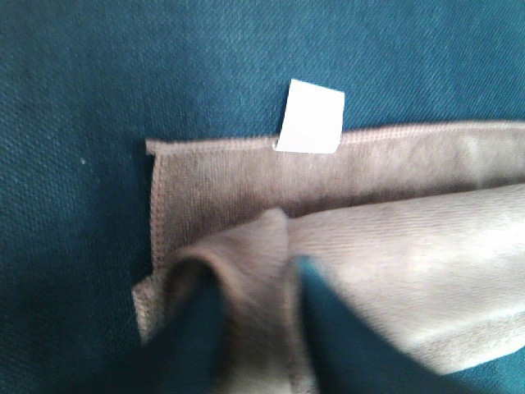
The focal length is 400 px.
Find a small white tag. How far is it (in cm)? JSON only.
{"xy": [309, 117], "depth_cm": 18.8}
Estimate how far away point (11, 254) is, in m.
0.143
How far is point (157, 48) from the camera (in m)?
0.164
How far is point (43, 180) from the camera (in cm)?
14.7
